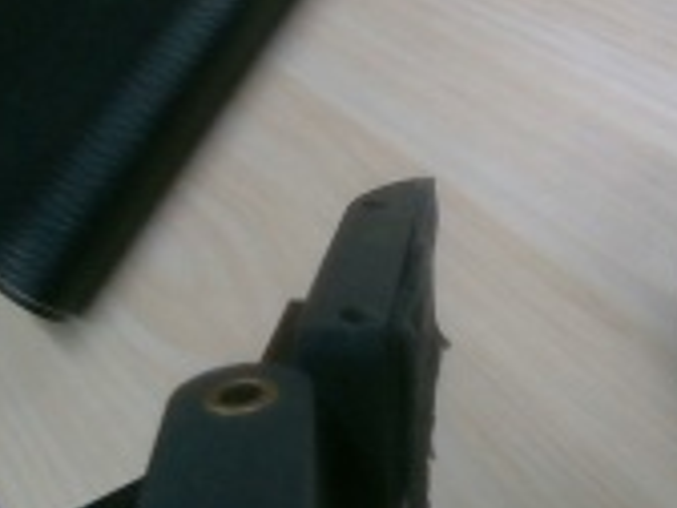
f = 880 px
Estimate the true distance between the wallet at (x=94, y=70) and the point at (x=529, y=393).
The distance is about 0.132 metres.
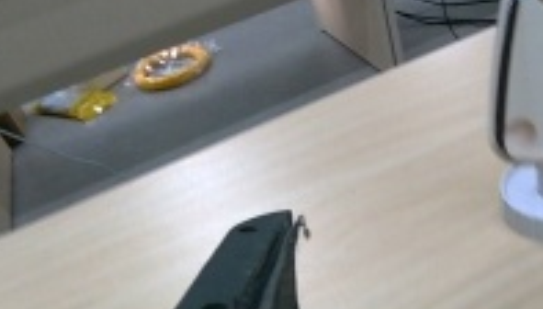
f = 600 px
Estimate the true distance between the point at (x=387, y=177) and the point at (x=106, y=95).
The distance is about 2.009 metres.
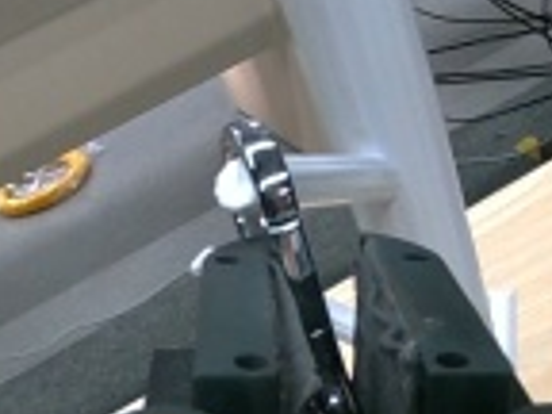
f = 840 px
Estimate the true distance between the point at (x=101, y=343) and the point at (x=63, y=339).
The distance is about 0.102 metres.
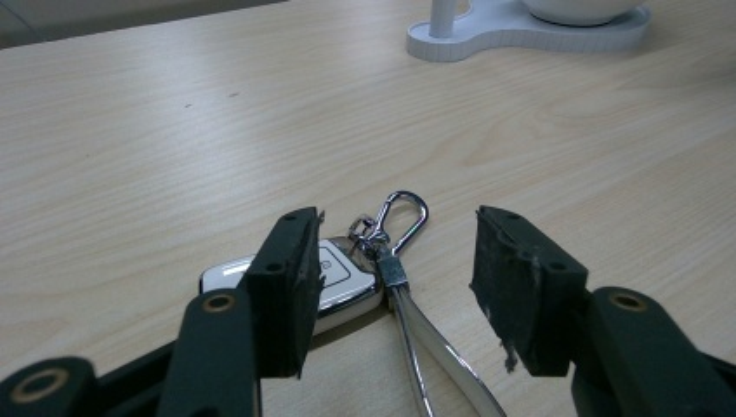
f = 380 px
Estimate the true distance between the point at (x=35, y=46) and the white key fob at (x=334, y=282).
The distance is about 0.411 metres.
